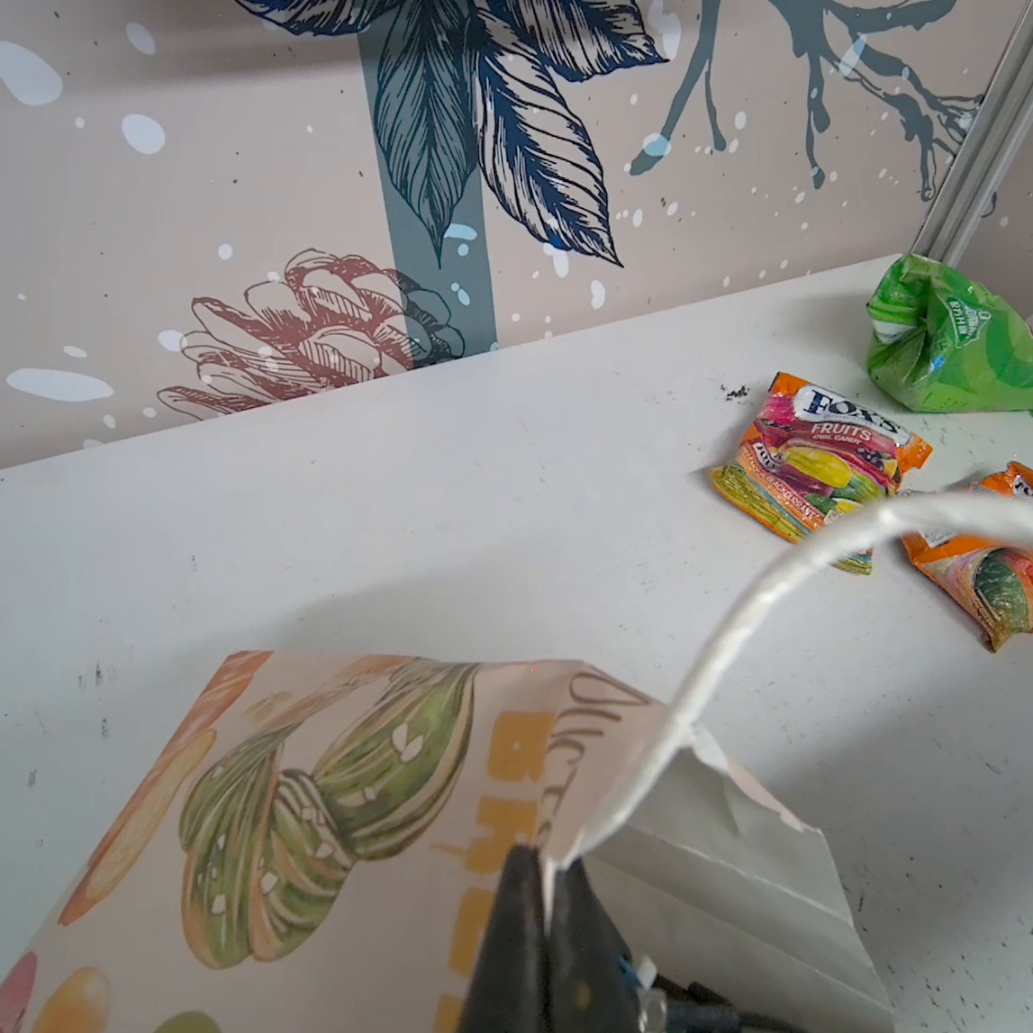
- Measured against the bag seen at (263,943), does the green packet seen at (953,357) sit left or right in the frame?
- right
- right or left: where does the bag seen at (263,943) have to go to get to the multicoloured packet seen at (827,456)?
- right
- If the gripper picked up the bag seen at (263,943), would it bring it closer to the camera or farther from the camera to place it at the multicoloured packet seen at (827,456)?
- farther
- If the robot picked up the bag seen at (263,943), which way would it have to carry it in the image to reach the multicoloured packet seen at (827,456), down or up?
- up
- Does the multicoloured packet seen at (827,456) span more than 20 centimetres in width?
- nope
- Vertical direction only, in the image: which way is the bag seen at (263,943) from the green packet seen at (953,357), up or down?
- down
- Taking the bag seen at (263,943) as the reference, is the green packet seen at (953,357) farther or closer from the camera's point of view?
- farther
